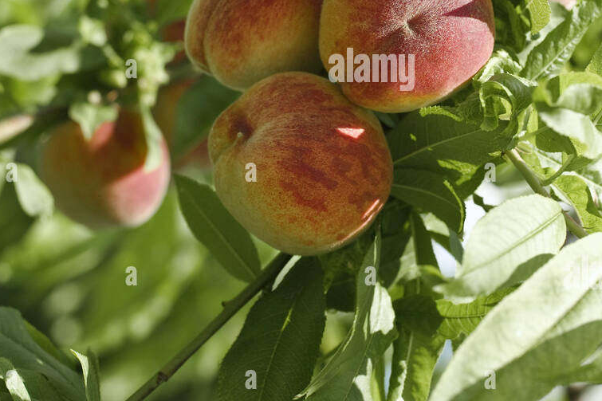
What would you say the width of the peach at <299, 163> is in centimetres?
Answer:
Somewhere near 6.8 centimetres.
